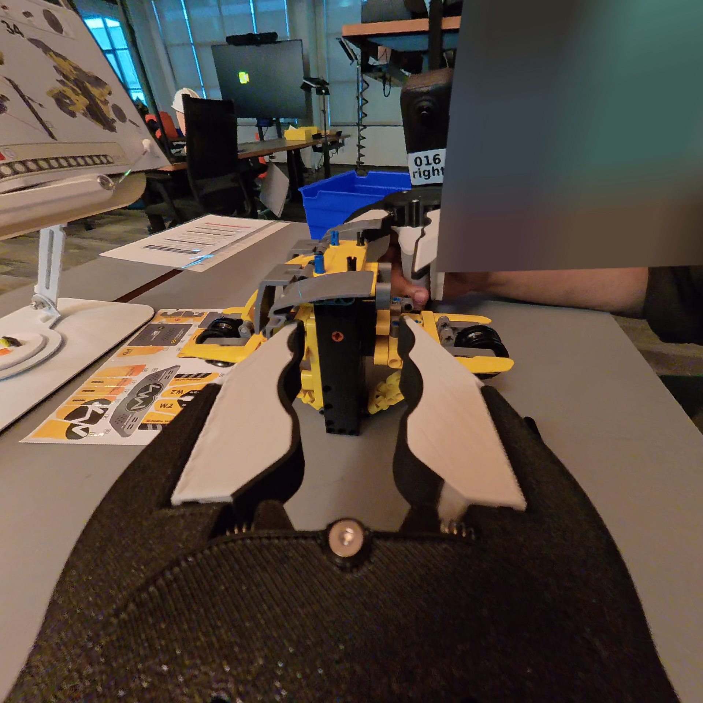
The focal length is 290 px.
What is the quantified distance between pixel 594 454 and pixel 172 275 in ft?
1.742

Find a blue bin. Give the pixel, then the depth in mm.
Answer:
(342, 197), 407 mm

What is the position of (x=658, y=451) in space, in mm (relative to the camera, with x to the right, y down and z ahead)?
(214, 70, 206)

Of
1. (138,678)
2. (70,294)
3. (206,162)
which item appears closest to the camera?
(138,678)

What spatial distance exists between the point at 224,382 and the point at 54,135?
29.3cm

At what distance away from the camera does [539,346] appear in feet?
0.990

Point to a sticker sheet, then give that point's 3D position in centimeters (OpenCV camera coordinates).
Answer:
(125, 384), at (-19.9, 2.9, 26.1)

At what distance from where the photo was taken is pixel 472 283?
34.3 cm

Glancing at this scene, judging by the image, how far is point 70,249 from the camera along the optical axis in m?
2.629

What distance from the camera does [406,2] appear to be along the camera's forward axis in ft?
3.746

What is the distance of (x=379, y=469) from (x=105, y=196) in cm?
31.9

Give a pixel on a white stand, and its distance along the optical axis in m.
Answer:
(76, 323), 0.332 m

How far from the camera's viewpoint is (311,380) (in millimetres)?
184

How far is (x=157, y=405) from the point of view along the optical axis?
0.789ft

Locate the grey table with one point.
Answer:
(570,399)

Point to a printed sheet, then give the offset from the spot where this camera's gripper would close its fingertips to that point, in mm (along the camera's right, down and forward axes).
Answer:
(197, 240), offset (-295, -200, 414)

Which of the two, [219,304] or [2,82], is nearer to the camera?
[2,82]

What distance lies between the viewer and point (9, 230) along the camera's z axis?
0.205 m

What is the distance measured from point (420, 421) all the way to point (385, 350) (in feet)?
0.268

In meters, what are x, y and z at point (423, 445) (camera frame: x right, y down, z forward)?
(0.018, 0.023, 0.073)

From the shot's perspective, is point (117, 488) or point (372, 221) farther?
point (372, 221)

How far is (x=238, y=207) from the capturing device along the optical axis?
7.084ft
